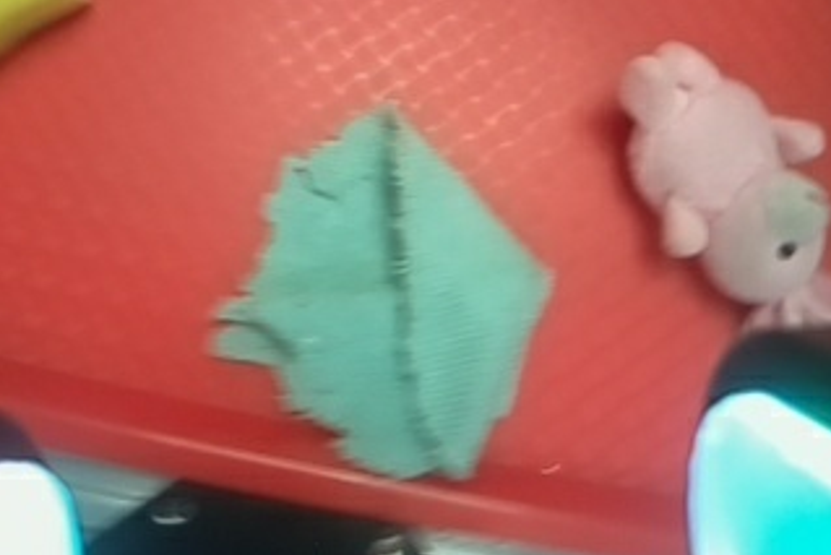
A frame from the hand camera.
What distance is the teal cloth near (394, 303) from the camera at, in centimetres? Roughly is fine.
The depth is 25 cm.
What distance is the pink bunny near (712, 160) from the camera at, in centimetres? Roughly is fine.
The depth is 25 cm.
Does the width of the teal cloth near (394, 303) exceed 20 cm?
no
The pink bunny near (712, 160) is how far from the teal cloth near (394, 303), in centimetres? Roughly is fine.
Best guess: 10 cm.
